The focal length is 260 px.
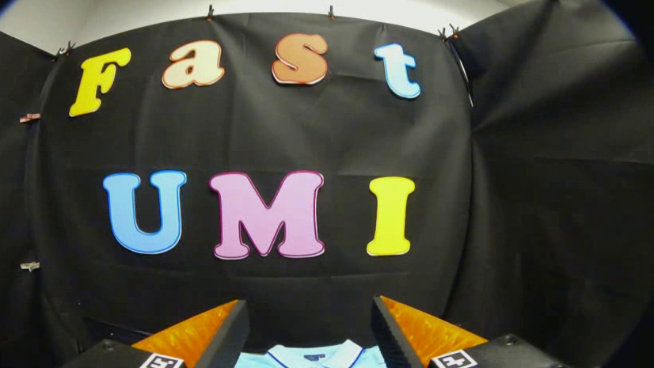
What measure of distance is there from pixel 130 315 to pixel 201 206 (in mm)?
583

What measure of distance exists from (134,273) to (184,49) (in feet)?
3.171

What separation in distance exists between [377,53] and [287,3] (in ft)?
1.695

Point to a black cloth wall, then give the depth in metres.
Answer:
(290,134), 0.811 metres

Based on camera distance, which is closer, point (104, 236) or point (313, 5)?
point (104, 236)

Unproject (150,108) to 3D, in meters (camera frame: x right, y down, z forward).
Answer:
(-0.610, -0.315, 0.722)

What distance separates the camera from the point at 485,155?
0.872 m

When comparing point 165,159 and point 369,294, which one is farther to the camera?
point 369,294

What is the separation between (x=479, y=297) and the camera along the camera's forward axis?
71.9cm

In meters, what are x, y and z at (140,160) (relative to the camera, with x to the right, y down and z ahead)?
(-0.618, -0.098, 0.703)

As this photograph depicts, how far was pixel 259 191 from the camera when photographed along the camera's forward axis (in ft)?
2.548

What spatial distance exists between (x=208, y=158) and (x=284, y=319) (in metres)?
0.661

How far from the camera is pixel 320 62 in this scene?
86.4 centimetres

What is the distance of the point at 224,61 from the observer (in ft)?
2.583

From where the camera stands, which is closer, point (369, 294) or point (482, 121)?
point (369, 294)

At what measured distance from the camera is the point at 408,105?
0.917 m

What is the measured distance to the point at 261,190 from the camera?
778 mm

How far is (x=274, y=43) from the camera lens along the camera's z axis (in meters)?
0.833
